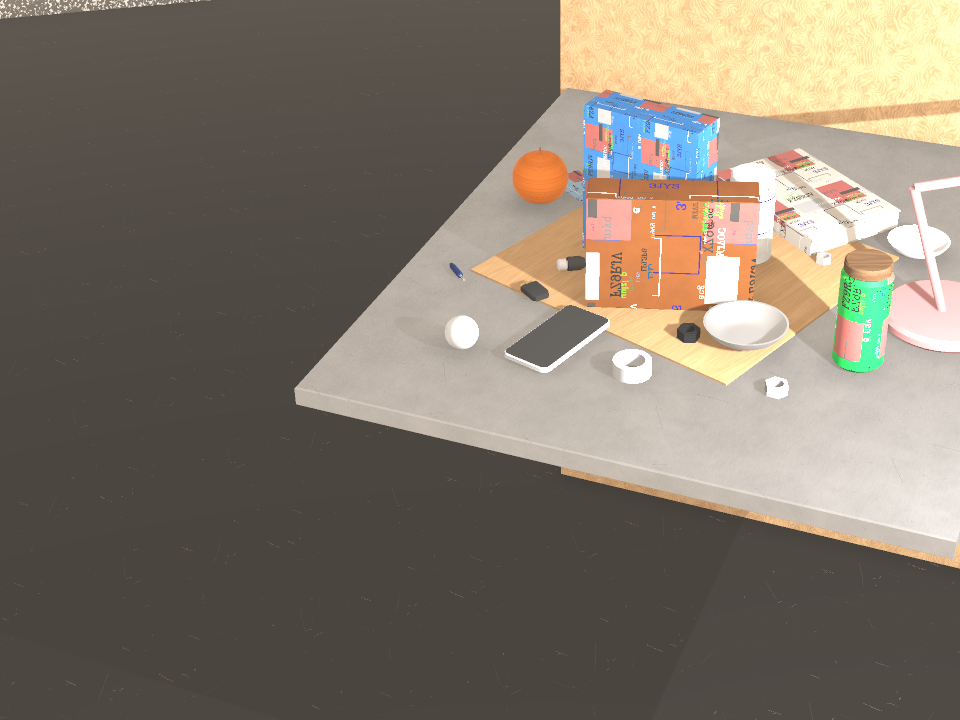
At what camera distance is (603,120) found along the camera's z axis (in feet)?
7.00

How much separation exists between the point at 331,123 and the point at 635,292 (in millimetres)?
2541

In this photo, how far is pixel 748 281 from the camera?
2084mm

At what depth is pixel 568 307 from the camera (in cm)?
211.7

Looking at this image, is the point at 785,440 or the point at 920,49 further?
the point at 920,49

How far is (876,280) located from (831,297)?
219mm

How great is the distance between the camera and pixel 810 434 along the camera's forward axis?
189.1 cm

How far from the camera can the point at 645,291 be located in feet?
6.92

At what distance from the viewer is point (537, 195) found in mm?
2340

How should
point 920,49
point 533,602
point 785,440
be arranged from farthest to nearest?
point 533,602 → point 920,49 → point 785,440

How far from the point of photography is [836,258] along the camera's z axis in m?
2.22

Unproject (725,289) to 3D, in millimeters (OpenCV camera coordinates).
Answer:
(316, -91, 2094)

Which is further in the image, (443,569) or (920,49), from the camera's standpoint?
(443,569)

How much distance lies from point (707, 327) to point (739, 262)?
10.0 cm

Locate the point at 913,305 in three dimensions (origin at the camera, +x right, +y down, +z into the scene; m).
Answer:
(0.555, -0.070, 2.085)

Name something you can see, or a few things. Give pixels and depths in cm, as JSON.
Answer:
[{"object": "bowl", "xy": [746, 324], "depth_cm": 207.9}, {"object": "plug", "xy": [571, 263], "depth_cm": 219.7}]

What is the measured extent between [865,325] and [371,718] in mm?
1131

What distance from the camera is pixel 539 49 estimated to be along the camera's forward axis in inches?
192.93
